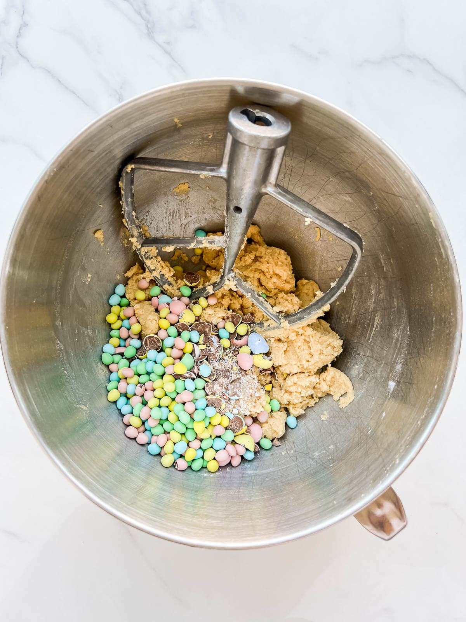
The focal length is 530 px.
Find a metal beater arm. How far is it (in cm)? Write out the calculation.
Location: (242, 201)
Edge pixels: (136, 158), (337, 295)
Span in pixels = sqrt((337 - 136)**2 + (295 - 158)**2) = 243 px
True span ~ 12.3 cm
Depth = focal length * true span / span in pixels = 530 * 12.3 / 243 = 26.8 cm
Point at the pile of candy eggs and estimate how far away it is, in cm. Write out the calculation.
Location: (172, 394)
Edge pixels: (118, 286), (232, 465)
Span in pixels = sqrt((232 - 118)**2 + (465 - 286)**2) = 212 px
True span ~ 12.7 cm
Depth = focal length * true span / span in pixels = 530 * 12.7 / 212 = 31.8 cm
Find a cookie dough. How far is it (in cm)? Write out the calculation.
Location: (286, 343)
Edge pixels: (148, 249), (353, 397)
Span in pixels = sqrt((353 - 148)**2 + (397 - 249)**2) = 253 px
True span ~ 15.7 cm
Depth = focal length * true span / span in pixels = 530 * 15.7 / 253 = 32.9 cm
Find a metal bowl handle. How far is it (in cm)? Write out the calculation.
Location: (383, 516)
Edge pixels: (366, 528), (402, 503)
Span in pixels = sqrt((402 - 366)**2 + (528 - 503)**2) = 44 px
True span ~ 2.4 cm
Depth = focal length * true span / span in pixels = 530 * 2.4 / 44 = 28.9 cm
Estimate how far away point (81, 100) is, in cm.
33.2
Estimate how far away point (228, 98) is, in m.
0.263
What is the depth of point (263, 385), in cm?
33.7
